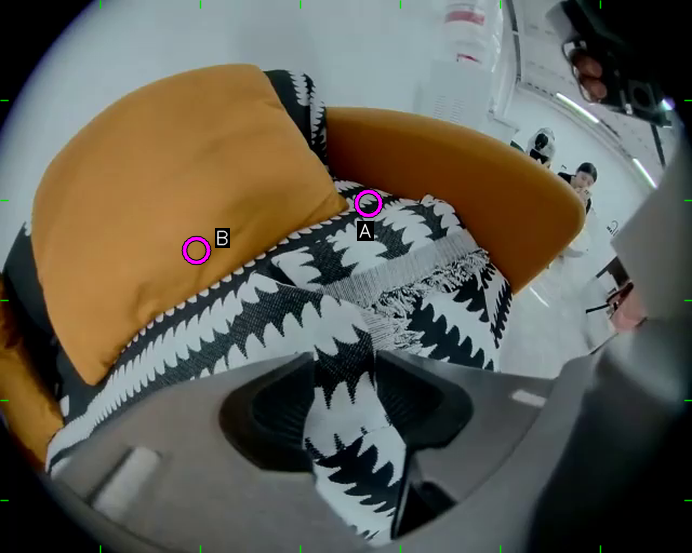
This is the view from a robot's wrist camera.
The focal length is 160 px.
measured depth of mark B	5.4 inches
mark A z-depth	10.1 inches
